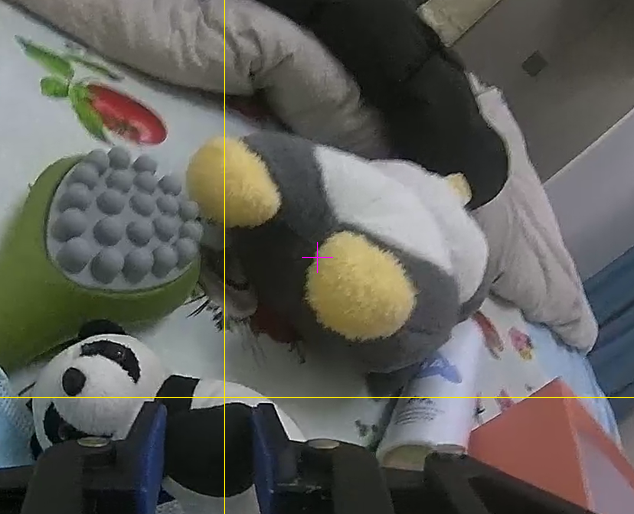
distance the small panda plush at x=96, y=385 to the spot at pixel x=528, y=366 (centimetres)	67.0
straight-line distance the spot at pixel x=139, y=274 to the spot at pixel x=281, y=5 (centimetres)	34.6
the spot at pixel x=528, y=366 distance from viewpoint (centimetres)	73.2
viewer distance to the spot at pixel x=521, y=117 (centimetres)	212.8
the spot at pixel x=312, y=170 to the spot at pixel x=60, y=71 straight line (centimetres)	19.4
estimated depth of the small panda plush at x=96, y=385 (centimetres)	18.0
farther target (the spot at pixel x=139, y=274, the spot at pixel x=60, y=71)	spot at pixel x=60, y=71
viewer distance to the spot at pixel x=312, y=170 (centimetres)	35.0
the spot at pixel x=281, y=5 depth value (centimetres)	49.8
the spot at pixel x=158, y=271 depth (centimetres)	26.7
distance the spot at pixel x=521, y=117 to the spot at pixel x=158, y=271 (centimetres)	214.0
